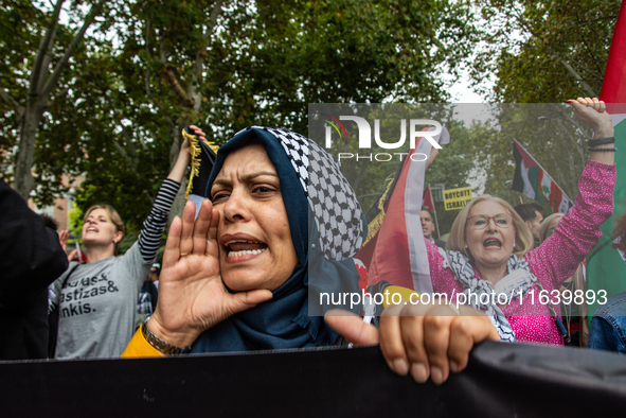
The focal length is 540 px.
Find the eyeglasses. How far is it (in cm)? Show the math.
Location: (485, 221)
Edge pixels: (467, 222), (512, 220)
Span in pixels = sqrt((512 - 467)**2 + (222 - 220)**2) = 45 px
Actual span ~ 13.4 cm
Depth = focal length * actual span / span in pixels = 540 * 13.4 / 45 = 160.8 cm
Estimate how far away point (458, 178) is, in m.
1.651
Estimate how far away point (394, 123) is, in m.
1.690
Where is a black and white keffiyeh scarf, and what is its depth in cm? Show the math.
Location: (485, 288)
Edge pixels: (440, 250), (516, 338)
Span in pixels = sqrt((516 - 440)**2 + (338 - 250)**2) = 116 px
Actual span ~ 34.9 cm
Depth = focal length * actual span / span in pixels = 540 * 34.9 / 116 = 162.5 cm
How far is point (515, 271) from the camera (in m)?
1.618
